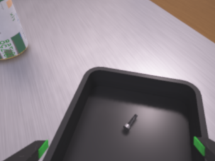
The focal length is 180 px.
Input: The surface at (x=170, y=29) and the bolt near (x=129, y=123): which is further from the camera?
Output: My answer is the surface at (x=170, y=29).
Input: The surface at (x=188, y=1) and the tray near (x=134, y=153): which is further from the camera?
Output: My answer is the surface at (x=188, y=1).
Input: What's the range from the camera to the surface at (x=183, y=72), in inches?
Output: Depth: 12.1 in.
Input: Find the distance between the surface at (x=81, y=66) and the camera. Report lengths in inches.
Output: About 12.6 in.
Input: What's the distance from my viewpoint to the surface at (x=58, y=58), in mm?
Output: The camera is 337 mm from the surface at (x=58, y=58).
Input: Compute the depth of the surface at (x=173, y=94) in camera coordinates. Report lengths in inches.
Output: Close to 10.2 in.
